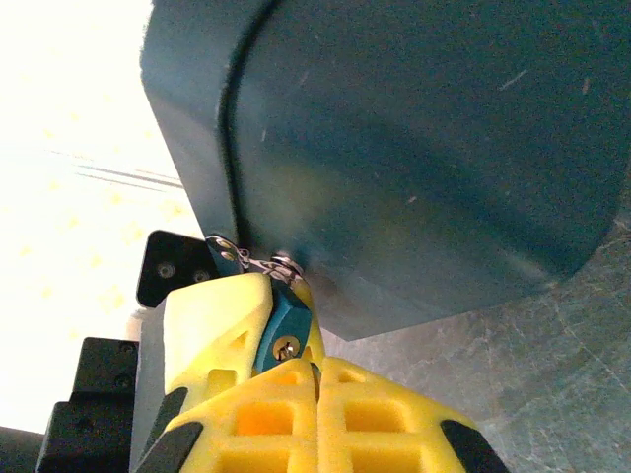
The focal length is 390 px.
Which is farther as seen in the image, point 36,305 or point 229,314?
point 36,305

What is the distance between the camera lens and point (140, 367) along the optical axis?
13.4 centimetres

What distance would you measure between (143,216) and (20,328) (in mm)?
292

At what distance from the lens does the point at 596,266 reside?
129mm

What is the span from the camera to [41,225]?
0.746 m

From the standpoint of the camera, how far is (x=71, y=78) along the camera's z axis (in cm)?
60.6

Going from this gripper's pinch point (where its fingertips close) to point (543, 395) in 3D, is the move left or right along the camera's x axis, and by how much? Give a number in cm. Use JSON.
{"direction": "right", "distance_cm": 8.1}

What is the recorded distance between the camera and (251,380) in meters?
0.079

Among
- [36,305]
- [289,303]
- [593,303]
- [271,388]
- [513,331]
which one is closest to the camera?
[271,388]

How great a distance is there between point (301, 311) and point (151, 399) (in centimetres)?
5.3

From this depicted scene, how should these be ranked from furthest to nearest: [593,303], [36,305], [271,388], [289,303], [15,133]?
[15,133], [36,305], [593,303], [289,303], [271,388]

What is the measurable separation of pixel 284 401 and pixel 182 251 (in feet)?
0.459

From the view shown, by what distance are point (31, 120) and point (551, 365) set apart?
34.39 inches

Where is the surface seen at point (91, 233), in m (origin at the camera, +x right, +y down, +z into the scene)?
(-0.459, 0.000, 0.769)

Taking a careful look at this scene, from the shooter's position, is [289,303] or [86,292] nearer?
[289,303]

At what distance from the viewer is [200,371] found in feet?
0.345

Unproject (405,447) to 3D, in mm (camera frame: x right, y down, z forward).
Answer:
(13, 33, 59)

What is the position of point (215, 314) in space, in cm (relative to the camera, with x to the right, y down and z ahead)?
(-3.0, 2.3, 11.1)

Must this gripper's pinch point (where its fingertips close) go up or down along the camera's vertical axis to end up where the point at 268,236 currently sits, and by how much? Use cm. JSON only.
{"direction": "up", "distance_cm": 3.4}

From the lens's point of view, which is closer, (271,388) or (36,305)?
(271,388)

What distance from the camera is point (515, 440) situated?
146 millimetres

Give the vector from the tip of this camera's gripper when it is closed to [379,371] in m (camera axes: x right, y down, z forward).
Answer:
(0.040, 0.058, 0.165)

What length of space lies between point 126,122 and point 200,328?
70.2cm

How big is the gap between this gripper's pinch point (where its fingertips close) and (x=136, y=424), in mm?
68

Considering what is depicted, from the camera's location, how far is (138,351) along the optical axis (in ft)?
0.508

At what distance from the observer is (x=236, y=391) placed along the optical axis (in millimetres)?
75
